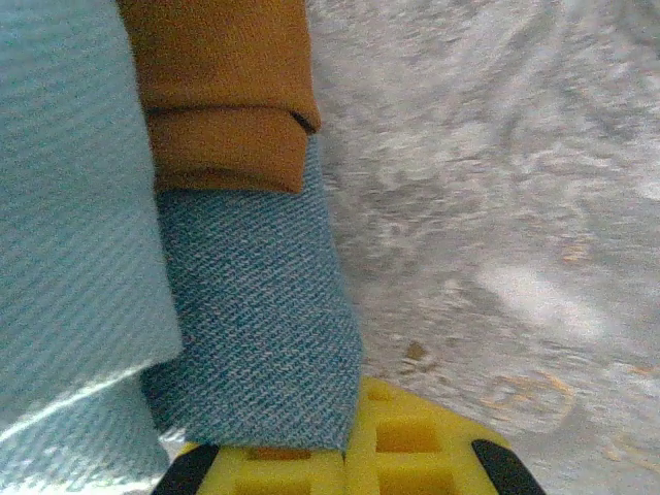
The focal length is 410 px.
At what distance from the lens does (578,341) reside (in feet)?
0.322

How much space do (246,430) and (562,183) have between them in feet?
0.289

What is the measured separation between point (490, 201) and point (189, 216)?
2.74 inches

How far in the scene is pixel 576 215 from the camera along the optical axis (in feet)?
0.316

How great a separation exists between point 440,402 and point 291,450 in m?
0.053

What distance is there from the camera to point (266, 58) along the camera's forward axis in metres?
0.076

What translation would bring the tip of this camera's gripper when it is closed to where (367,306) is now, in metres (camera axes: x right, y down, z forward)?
(0.007, -0.020, 0.011)

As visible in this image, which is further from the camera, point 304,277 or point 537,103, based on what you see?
point 537,103

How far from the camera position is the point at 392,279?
10.3 cm

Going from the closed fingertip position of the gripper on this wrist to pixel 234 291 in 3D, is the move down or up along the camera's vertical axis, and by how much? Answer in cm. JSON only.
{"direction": "up", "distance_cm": 2.8}

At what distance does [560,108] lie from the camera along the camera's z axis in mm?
95

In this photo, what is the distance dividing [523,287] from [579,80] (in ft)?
0.166

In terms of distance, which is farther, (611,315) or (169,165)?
(611,315)

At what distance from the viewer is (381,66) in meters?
0.100

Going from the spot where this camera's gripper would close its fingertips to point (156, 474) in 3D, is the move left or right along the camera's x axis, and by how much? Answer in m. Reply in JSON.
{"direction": "left", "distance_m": 0.029}

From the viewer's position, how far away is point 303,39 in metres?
0.084

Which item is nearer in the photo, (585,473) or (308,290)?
(308,290)

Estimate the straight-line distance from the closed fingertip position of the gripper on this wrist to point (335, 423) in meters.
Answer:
0.025

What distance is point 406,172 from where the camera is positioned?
3.97 inches

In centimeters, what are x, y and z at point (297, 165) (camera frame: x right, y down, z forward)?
(-0.7, -1.6, 7.8)

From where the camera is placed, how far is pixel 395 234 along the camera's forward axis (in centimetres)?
10.2

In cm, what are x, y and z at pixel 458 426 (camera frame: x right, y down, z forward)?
(2.1, 3.0, 6.7)

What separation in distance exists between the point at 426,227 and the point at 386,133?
0.025 meters

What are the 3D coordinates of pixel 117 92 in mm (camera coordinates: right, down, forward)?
(-29, -21, 54)
